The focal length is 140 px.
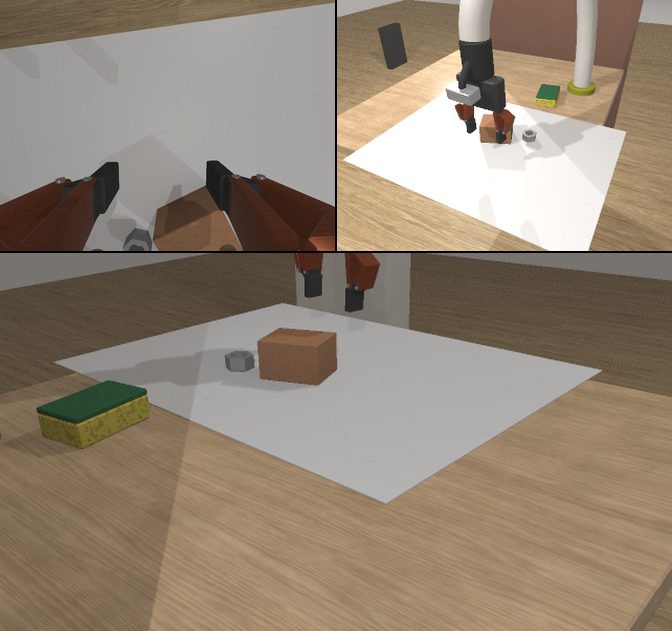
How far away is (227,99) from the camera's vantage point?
6.85 inches

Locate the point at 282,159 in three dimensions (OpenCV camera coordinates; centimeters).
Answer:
(14.8, 4.4, 17.9)

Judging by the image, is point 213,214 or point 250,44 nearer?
point 213,214

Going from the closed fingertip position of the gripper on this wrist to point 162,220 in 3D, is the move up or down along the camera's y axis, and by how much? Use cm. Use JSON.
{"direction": "down", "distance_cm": 7.1}

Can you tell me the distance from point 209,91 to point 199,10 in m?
0.945

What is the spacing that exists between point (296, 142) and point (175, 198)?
172 millimetres

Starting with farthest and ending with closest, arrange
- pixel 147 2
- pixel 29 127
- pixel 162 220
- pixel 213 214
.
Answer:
pixel 147 2 > pixel 29 127 > pixel 162 220 > pixel 213 214

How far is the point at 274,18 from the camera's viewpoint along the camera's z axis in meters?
0.164

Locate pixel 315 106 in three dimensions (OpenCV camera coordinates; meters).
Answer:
(0.183, -0.024, 0.172)

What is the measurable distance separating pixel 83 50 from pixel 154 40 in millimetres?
89

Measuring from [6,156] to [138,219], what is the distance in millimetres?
198

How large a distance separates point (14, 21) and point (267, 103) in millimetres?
1443

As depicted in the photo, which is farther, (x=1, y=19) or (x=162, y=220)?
(x=1, y=19)

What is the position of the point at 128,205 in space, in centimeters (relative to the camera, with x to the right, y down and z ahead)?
(-5.4, 11.0, 19.0)

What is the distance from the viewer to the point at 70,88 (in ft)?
0.584

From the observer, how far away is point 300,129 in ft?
0.574

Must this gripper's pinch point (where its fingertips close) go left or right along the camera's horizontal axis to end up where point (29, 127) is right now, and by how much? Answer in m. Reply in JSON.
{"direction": "left", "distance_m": 0.179}

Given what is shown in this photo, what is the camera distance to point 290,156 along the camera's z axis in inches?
7.02

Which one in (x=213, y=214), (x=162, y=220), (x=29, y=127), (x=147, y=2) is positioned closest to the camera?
(x=213, y=214)

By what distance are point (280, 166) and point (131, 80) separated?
8.73 inches

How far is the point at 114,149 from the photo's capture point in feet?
0.603

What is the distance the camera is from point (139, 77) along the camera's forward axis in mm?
174

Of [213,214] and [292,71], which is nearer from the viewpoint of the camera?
[213,214]

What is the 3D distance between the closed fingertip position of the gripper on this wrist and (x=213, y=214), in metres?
0.072

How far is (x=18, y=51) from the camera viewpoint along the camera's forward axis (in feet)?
0.576

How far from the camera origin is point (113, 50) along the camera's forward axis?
17.2cm

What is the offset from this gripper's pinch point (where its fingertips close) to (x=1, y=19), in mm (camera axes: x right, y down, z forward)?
(-1046, -714, 762)
